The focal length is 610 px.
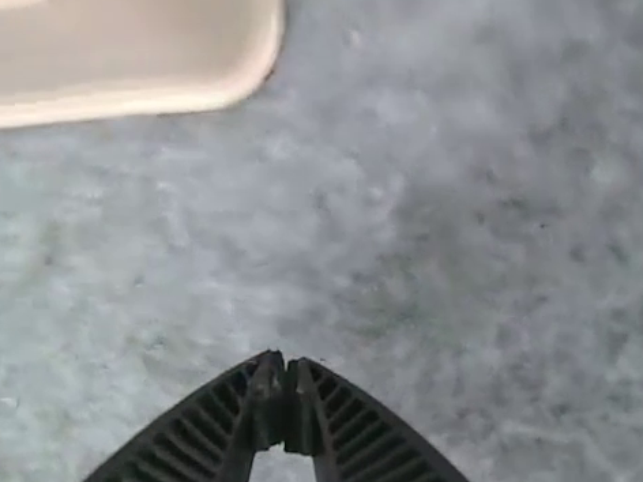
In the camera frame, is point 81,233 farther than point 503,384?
Yes

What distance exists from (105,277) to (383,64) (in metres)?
0.086

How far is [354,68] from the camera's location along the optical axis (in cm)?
15.0

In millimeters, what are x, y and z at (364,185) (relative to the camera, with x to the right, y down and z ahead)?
(10, -13, 147)

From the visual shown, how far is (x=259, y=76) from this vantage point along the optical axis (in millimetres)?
152

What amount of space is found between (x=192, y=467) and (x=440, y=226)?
79 millimetres

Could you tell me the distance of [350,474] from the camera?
93 millimetres

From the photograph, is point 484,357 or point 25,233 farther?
point 25,233

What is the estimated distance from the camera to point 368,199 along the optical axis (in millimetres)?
147

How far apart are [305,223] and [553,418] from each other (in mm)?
72

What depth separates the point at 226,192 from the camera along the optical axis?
15.3 cm

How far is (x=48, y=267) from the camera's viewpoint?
0.519 feet

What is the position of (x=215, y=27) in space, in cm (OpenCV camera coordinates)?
(-2.2, -4.4, 13.0)

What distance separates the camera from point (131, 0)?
4.20 inches

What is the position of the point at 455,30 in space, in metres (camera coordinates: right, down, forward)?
(0.032, -0.049, 0.147)

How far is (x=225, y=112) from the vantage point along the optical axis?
6.08 inches

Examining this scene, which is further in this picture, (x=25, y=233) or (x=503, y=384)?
(x=25, y=233)

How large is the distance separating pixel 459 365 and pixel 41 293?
0.106 meters

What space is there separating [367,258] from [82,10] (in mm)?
77

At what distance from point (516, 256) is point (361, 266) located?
3.6 cm

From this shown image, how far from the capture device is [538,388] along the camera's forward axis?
0.136 m
